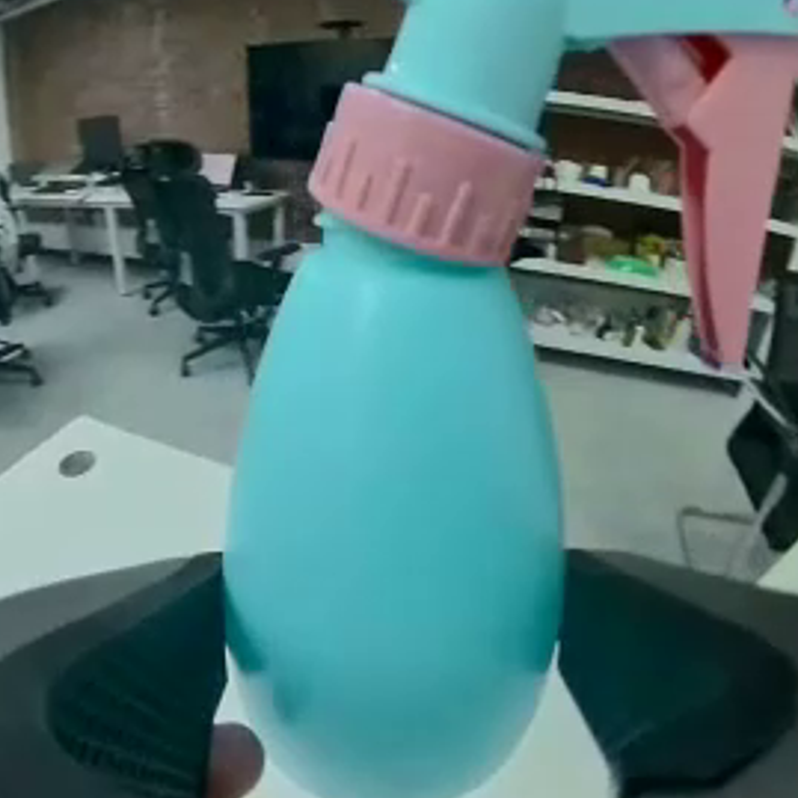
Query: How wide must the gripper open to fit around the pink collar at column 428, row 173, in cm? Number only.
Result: 1.8
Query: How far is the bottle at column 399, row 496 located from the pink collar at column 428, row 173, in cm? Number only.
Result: 4.4
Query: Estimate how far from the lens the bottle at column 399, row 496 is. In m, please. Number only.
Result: 0.060
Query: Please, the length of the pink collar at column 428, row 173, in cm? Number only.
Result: 3.1
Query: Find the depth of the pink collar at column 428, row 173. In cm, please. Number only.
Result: 5.6
